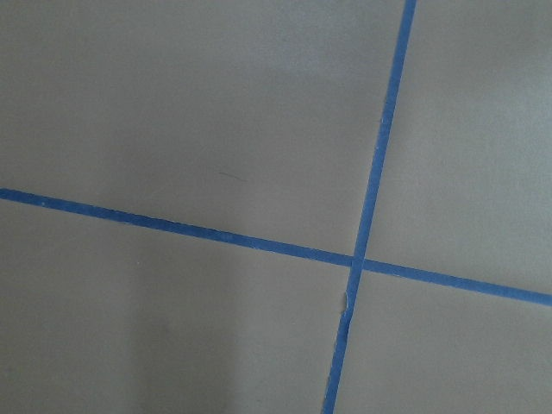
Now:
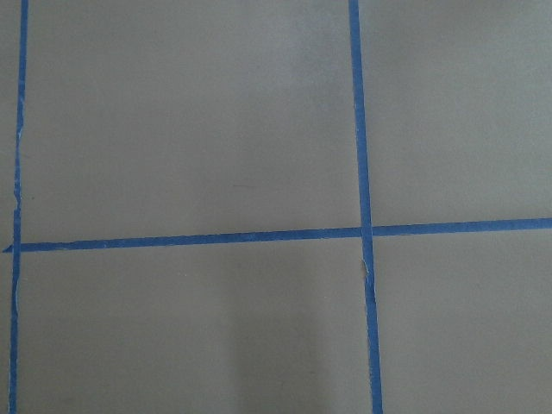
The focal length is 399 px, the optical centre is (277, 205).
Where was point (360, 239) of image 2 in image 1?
[348, 269]
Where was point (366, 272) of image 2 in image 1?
[346, 307]
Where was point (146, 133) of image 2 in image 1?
[125, 78]
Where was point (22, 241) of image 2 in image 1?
out of view
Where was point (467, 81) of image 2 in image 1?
[504, 127]
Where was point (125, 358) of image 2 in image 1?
[41, 343]
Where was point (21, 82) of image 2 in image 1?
out of view
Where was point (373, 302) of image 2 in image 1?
[345, 340]
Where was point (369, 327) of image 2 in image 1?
[333, 365]
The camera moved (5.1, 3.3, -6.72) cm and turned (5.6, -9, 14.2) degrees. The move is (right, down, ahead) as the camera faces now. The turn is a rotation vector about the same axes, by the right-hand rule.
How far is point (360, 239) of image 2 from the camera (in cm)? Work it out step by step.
Match in image 1: (348, 269)
Lens distortion: small
Corrected for the turn = (348, 269) rotated by (-5.6, 9, -14.2) degrees = (436, 284)
Parallax in x = 436 − 360 = 76 px
Pixels from centre = 436 − 277 = 159 px
Depth = (focal length × move right − pixels from centre × move ahead) ÷ parallax = (399 × 5.1 − 159 × (-6.72)) ÷ 76 = (2034.9 − (-1068.48)) ÷ 76 = 3103.38 ÷ 76 = 40.8 cm
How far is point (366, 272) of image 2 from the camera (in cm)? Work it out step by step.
Match in image 1: (346, 307)
Lens distortion: small
Corrected for the turn = (346, 307) rotated by (-5.6, 9, -14.2) degrees = (446, 325)
Parallax in x = 446 − 366 = 80 px
Pixels from centre = 446 − 277 = 169 px
Depth = (focal length × move right − pixels from centre × move ahead) ÷ parallax = (399 × 5.1 − 169 × (-6.72)) ÷ 80 = (2034.9 − (-1135.68)) ÷ 80 = 3170.58 ÷ 80 = 39.6 cm
